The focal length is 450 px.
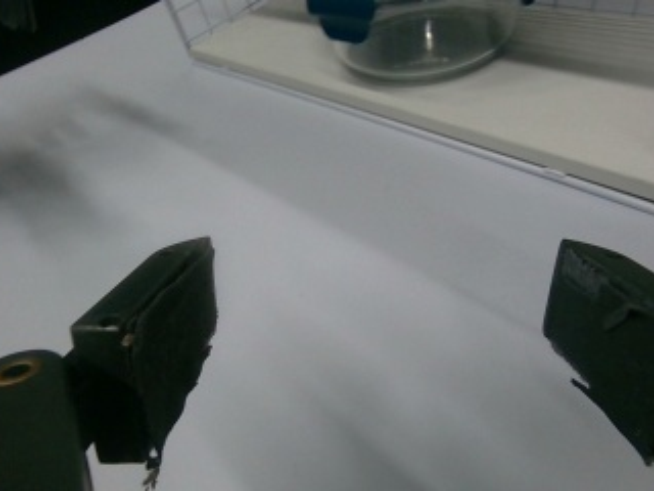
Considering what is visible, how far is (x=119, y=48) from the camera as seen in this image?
480 millimetres

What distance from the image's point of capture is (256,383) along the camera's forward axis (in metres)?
0.181

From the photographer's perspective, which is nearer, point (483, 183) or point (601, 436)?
point (601, 436)

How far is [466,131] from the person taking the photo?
0.802ft

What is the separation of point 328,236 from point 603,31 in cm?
22.8

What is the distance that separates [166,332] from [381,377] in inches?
4.57

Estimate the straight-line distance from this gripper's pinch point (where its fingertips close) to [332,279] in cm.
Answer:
9.8

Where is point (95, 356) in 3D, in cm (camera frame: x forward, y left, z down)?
(6.3, 3.3, 1.6)

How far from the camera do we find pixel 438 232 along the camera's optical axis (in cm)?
21.6

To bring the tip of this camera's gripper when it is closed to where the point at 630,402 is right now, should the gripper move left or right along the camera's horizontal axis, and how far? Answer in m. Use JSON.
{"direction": "right", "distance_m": 0.039}

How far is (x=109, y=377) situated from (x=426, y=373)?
129 millimetres

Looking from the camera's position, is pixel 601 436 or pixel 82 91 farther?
pixel 82 91

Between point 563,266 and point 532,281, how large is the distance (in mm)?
107

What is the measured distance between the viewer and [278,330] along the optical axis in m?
0.197

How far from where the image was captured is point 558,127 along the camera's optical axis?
228mm

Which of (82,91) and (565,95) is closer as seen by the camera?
(565,95)

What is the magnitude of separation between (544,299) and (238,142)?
0.219 metres

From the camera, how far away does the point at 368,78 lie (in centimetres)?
30.2

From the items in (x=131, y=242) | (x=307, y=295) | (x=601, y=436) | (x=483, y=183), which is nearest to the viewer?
(x=601, y=436)

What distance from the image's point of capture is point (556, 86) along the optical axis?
0.826 ft

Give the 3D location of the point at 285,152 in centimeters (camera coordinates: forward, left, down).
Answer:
(28.7, 2.7, -6.0)

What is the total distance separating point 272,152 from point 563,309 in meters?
0.231

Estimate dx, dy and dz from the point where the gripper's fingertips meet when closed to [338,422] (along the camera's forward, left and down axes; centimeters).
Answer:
(5.1, 0.7, 5.9)

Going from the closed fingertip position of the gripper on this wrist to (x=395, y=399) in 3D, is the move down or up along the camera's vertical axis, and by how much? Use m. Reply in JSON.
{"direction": "down", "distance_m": 0.051}

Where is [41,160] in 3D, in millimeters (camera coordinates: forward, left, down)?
(345, 220, -65)

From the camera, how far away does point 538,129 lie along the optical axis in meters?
0.230

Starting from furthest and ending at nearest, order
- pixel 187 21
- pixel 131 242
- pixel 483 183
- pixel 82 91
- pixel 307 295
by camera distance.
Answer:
1. pixel 187 21
2. pixel 82 91
3. pixel 131 242
4. pixel 483 183
5. pixel 307 295
